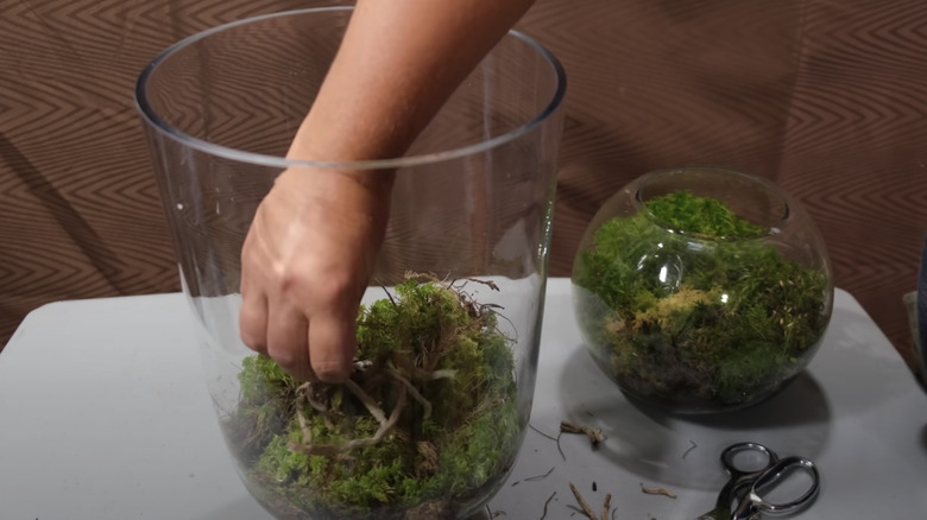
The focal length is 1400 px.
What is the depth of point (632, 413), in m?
1.28
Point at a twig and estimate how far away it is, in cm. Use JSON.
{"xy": [358, 442], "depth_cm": 98.8}
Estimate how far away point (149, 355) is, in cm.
135.3
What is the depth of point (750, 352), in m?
1.18
